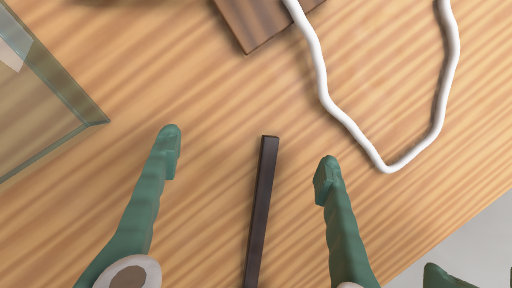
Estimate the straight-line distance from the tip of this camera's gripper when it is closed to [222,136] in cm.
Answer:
4.3

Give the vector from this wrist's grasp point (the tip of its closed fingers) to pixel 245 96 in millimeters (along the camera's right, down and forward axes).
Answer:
(-6, -59, 21)

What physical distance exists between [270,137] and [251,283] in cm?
18.2

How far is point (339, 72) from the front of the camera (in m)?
0.211

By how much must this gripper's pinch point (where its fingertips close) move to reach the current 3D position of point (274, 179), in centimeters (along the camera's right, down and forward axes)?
(2.6, 3.1, 4.7)

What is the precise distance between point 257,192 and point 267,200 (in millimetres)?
16

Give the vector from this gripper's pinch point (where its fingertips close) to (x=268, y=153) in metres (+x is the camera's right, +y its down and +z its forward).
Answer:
(0.018, 0.000, 0.026)

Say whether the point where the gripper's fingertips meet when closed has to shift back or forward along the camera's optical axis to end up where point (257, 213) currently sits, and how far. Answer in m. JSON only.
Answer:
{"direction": "forward", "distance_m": 0.038}

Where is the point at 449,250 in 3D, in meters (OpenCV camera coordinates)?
(1.032, 0.568, 1.017)

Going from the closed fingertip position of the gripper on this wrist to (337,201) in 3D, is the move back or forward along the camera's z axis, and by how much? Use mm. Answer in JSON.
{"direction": "back", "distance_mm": 53}

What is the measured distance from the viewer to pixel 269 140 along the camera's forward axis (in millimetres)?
199

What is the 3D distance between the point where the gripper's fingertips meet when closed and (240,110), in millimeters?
52

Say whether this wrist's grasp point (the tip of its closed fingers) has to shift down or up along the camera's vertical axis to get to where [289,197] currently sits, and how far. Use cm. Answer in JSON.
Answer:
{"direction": "down", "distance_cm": 5.5}

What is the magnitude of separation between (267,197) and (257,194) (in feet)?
0.040

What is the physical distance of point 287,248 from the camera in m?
0.248

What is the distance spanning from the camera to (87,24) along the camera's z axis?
0.160 m

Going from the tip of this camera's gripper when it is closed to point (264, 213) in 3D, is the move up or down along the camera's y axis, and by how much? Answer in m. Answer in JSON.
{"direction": "down", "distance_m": 0.069}

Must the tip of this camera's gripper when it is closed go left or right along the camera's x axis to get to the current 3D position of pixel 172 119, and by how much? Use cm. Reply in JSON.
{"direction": "left", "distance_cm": 7.8}

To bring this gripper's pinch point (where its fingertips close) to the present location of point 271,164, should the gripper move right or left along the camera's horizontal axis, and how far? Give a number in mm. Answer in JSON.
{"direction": "right", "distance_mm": 21}

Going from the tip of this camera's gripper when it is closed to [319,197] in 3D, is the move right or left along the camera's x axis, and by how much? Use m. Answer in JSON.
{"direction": "right", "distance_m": 0.054}
